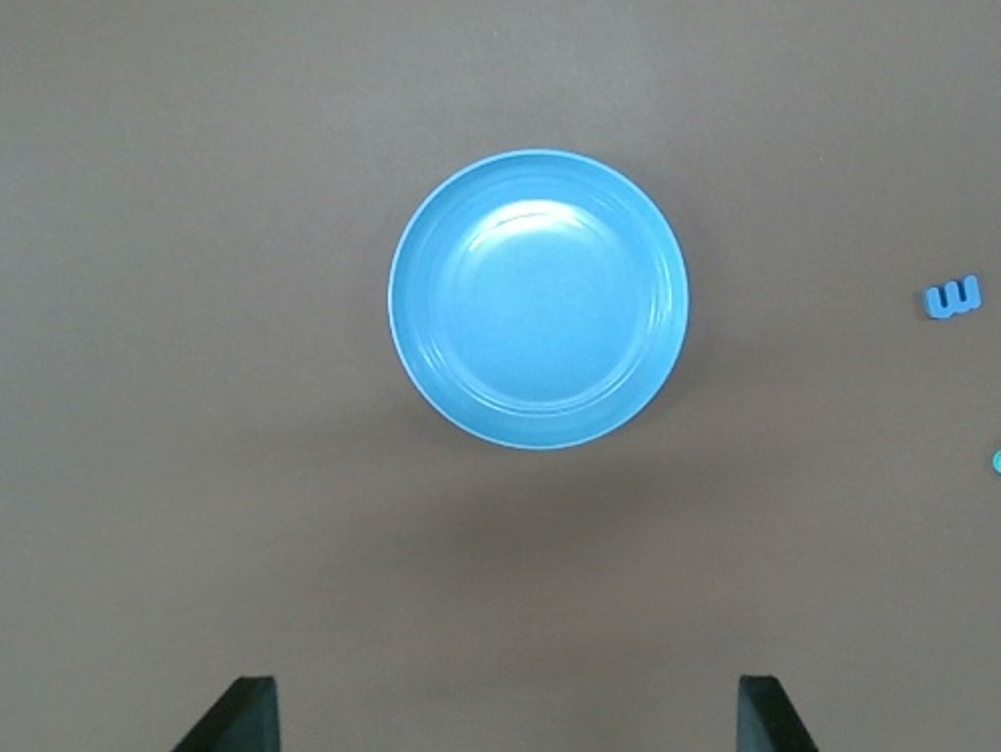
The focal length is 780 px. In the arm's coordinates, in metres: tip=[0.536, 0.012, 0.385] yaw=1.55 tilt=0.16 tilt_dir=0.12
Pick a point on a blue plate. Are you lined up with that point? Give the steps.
Blue plate: at (537, 288)
Where the gripper would land: (531, 352)
Offset right in the image ≈ 0.005 m
Offset up in the image ≈ 0.043 m
Image right, in the arm's axes = (cos(yaw), sin(yaw)) = (cos(1.55), sin(1.55)) = (0.021, 1.000)
Image up, in the arm's axes = (-sin(yaw), cos(yaw)) = (-1.000, 0.021)
Move = offset right × image right + offset up × image up = 0.005 × (0.021, 1.000) + 0.043 × (-1.000, 0.021) = (-0.043, 0.006) m
Target = tip + move = (0.536, 0.012) + (-0.043, 0.006) = (0.493, 0.018) m
Distance to move = √((-0.043)² + 0.006²) = 0.043 m
Lined up (within 0.02 m)? 0.043 ≥ 0.02, so no
